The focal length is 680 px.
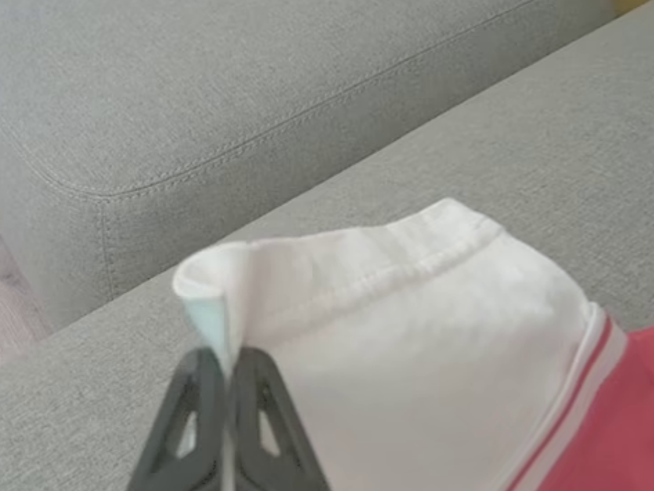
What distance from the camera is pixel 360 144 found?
1.765 ft

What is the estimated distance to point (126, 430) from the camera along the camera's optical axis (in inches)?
10.14

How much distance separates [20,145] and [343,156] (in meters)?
0.258

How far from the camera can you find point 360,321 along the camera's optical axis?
13.8cm

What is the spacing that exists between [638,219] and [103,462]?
0.250 m

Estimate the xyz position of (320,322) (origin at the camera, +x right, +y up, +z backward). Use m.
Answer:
(-0.002, -0.015, -0.132)

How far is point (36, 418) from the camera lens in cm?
27.3

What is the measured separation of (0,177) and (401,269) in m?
0.510

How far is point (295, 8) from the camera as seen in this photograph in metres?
0.582

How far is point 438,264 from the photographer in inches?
6.22

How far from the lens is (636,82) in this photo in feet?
1.384

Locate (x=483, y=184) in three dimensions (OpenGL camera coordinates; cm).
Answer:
(7.7, 3.0, -36.0)

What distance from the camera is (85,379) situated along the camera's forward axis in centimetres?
29.0

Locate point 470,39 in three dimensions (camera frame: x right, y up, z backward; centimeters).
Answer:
(11.3, 16.5, -58.7)

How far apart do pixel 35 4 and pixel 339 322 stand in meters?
0.652

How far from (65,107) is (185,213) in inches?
5.77

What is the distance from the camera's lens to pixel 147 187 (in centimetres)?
46.6

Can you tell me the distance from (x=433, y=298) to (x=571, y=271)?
0.162 metres
